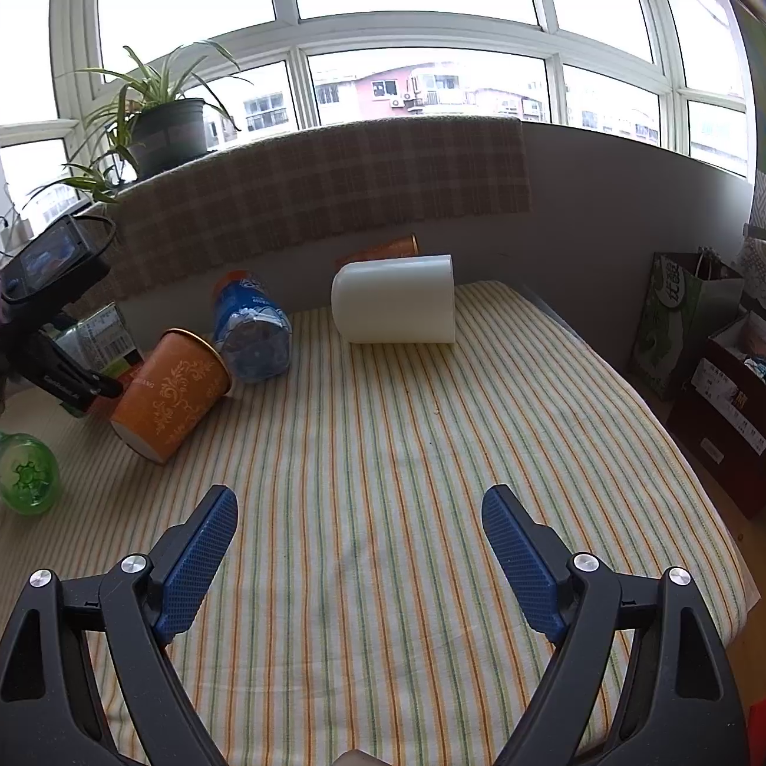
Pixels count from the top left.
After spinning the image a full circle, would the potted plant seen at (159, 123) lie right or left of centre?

Left.

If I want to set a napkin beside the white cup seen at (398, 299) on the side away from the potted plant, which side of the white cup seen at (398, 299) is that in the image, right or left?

Right.

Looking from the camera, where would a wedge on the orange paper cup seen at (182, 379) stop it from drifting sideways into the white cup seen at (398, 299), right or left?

Right.

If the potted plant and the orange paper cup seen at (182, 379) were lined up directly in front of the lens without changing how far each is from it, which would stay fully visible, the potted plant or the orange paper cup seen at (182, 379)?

The orange paper cup.

